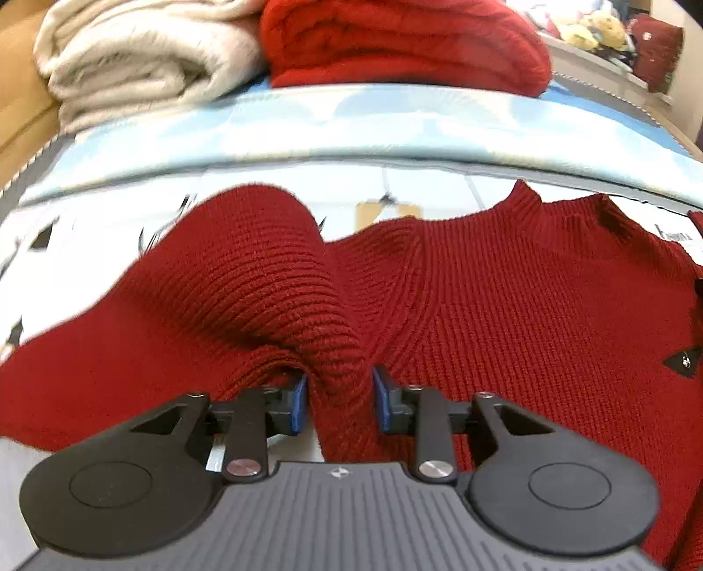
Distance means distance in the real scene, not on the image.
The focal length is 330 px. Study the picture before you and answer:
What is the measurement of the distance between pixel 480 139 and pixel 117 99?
0.687m

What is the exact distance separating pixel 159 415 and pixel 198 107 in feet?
1.824

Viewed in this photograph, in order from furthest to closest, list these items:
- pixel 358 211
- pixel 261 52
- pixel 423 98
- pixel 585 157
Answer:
pixel 261 52 > pixel 423 98 > pixel 585 157 > pixel 358 211

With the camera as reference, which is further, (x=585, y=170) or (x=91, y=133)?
(x=91, y=133)

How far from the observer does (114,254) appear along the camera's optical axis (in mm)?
270

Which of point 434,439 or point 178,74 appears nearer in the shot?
point 434,439

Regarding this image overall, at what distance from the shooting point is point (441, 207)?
0.274 metres

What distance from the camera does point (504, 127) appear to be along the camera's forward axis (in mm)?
357

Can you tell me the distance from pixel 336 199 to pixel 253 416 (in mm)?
235

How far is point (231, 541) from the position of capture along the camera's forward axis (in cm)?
3.9

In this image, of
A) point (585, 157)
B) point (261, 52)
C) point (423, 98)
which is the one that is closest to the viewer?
point (585, 157)

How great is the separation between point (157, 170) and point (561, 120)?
603 millimetres

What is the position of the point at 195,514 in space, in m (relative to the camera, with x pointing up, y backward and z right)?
(-0.039, -0.044, -0.026)

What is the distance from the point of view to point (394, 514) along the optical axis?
4.8cm

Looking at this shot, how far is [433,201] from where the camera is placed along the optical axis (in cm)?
28.0

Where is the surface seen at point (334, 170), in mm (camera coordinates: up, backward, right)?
(124, -314, -8)

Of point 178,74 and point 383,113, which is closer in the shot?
point 383,113

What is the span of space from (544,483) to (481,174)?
321 millimetres

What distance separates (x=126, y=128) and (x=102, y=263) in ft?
1.238

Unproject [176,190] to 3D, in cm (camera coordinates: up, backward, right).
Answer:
(11.5, -32.1, -18.6)

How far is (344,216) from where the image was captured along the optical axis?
0.893ft

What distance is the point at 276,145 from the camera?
1.155ft

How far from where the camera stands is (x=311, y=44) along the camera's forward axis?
45.8 cm
